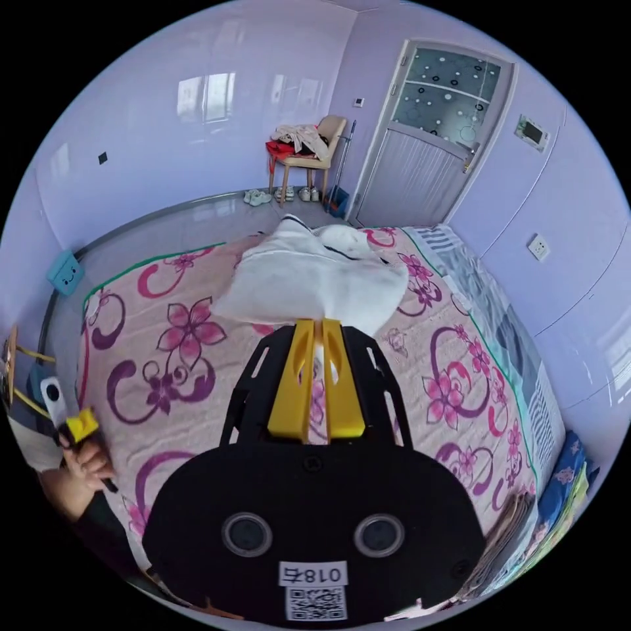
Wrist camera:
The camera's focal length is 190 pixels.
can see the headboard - NO.
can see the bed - YES.
